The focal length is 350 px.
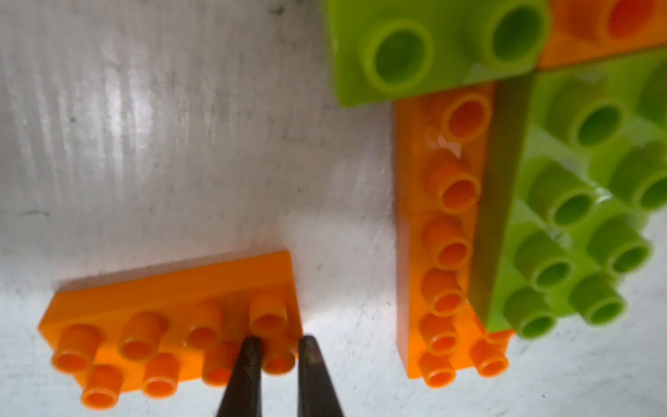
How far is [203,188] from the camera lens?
8.2cm

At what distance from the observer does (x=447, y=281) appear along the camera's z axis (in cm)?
9.9

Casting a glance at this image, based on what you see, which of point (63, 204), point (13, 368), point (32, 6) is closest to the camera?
point (32, 6)

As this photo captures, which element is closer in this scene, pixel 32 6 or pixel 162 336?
pixel 32 6

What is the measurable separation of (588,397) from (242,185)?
19.6cm

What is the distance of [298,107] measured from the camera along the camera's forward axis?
0.256ft

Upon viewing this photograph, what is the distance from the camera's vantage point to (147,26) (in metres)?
0.060

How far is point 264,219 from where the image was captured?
3.63 inches

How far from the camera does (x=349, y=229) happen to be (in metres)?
0.102

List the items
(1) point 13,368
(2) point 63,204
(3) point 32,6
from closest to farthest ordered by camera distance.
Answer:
(3) point 32,6
(2) point 63,204
(1) point 13,368

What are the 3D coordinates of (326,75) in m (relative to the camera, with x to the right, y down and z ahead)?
(-0.002, -0.028, 0.076)

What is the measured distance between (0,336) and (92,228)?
46 millimetres

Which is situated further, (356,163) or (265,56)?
(356,163)

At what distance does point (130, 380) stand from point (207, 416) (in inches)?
1.76

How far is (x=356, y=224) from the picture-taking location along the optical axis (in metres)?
0.101

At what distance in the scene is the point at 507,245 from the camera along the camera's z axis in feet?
0.282

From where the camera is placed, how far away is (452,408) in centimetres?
17.1

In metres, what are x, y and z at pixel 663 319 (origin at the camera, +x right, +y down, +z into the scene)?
(0.130, 0.040, 0.171)

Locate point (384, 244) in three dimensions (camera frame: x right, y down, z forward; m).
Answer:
(0.014, 0.009, 0.108)

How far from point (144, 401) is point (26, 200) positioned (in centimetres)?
7.9

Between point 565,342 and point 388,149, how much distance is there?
12.2cm

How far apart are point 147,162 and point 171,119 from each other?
1.2 cm

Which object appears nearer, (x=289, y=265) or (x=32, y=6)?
(x=32, y=6)
